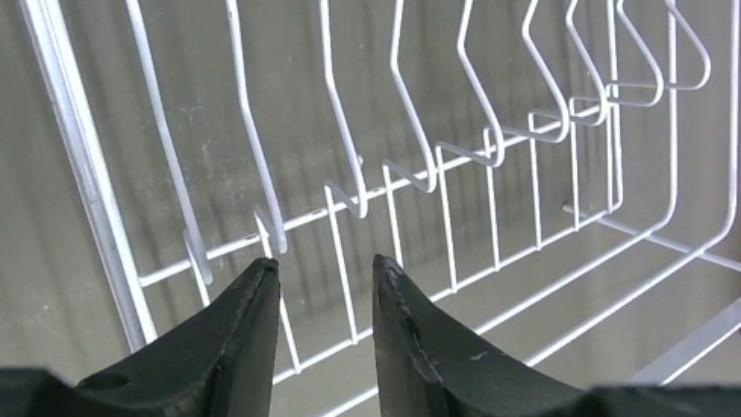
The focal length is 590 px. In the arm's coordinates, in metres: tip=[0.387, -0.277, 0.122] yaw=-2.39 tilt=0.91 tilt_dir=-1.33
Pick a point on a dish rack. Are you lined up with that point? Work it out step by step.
Dish rack: at (585, 109)
Going straight down, the gripper lands at: (193, 220)
Offset right in the picture ≈ 0.238 m
Offset up in the picture ≈ 0.046 m
Picture right, in the arm's axes = (cos(yaw), sin(yaw)) = (cos(-2.39), sin(-2.39)) = (-0.731, -0.683)
Picture up, in the arm's axes = (-sin(yaw), cos(yaw)) = (0.683, -0.731)
Move = offset right × picture right + offset up × picture up = 0.238 × (-0.731, -0.683) + 0.046 × (0.683, -0.731) = (-0.143, -0.196) m
Target = tip + move = (0.387, -0.277) + (-0.143, -0.196) = (0.244, -0.473) m
Length of the move = √((-0.143)² + (-0.196)²) = 0.243 m
Lined up (within 0.02 m)? 0.243 ≥ 0.02, so no
